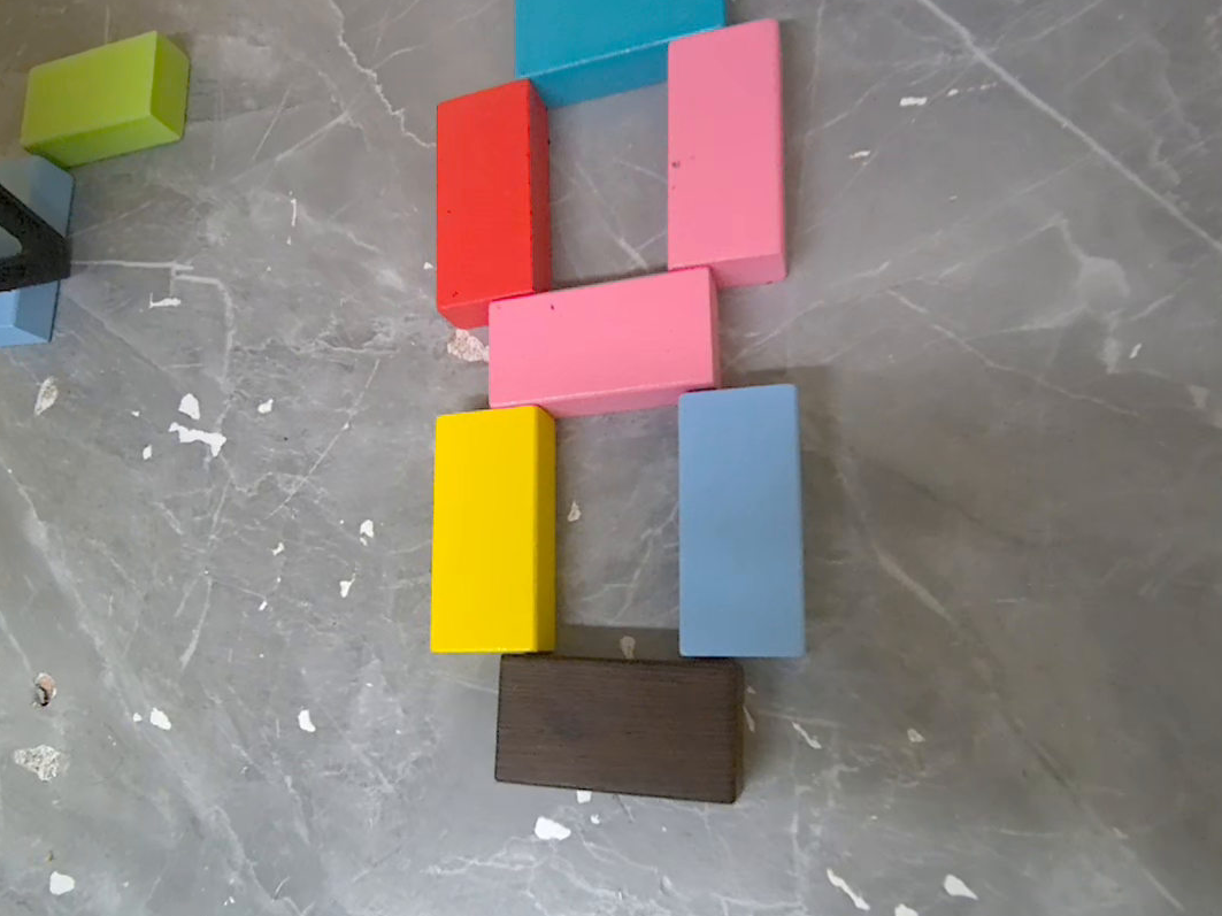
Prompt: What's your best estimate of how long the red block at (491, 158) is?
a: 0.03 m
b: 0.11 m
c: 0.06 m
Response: c: 0.06 m

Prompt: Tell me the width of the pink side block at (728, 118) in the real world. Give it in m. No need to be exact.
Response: 0.03 m

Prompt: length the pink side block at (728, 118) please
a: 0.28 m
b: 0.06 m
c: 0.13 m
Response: b: 0.06 m

